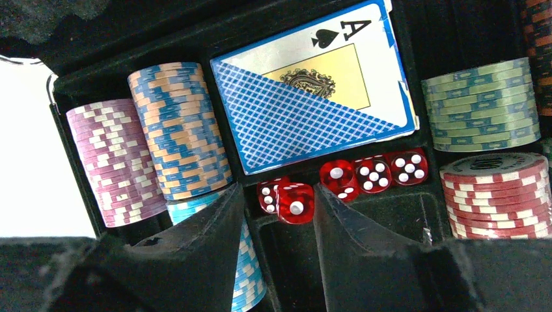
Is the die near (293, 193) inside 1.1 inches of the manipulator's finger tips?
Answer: Yes.
